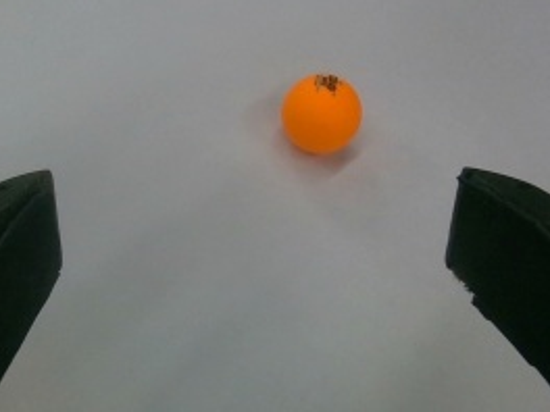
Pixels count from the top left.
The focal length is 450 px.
(1) To pick up the small orange ball, how wide is it across?
Solution: Just about 0.038 meters.
(2) Compute the depth of the small orange ball in camera coordinates.
Solution: The depth is 0.213 meters.
